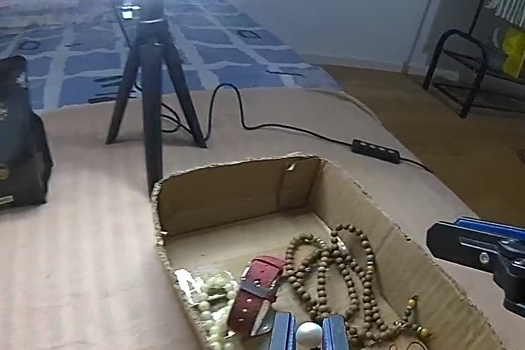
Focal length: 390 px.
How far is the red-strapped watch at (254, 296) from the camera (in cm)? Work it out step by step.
Actual size: about 5.3 cm
Opposite edges: (243, 334), (268, 255)
Size in pixels = sqrt((268 - 243)^2 + (334 - 255)^2) = 83 px
Distance from the camera = focal length * actual size / size in pixels = 390 * 5.3 / 83 = 24.9 cm
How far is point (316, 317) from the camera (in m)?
0.290
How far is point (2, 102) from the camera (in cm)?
25.3
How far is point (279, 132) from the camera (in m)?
0.517
